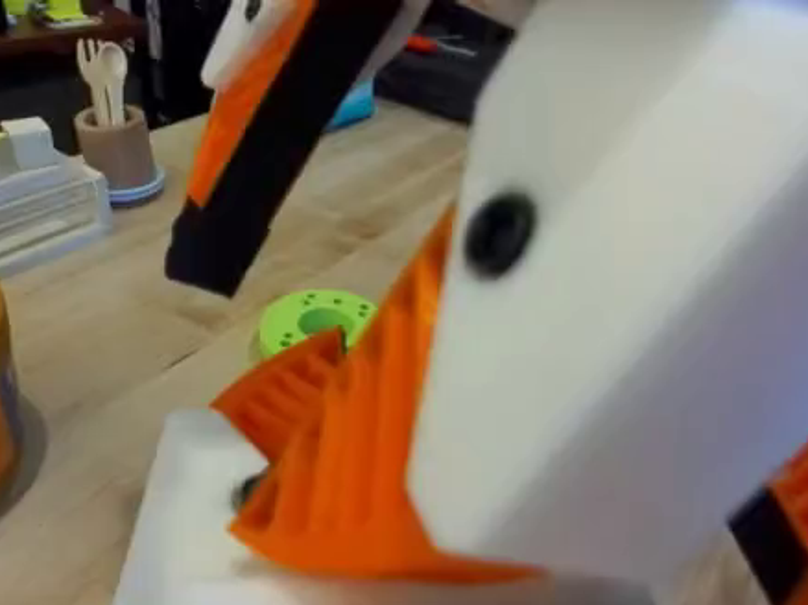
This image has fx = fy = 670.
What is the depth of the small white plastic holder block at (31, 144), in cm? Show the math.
Physical span: about 3.8 cm
Edges: (21, 118), (41, 166)
Span in the image = sqrt((41 - 21)^2 + (166 - 118)^2) = 52 px
Depth = focal length * physical span / span in the image = 670 * 3.8 / 52 = 49.0 cm
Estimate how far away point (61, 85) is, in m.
3.225
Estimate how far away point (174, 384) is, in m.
0.417
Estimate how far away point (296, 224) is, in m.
0.589
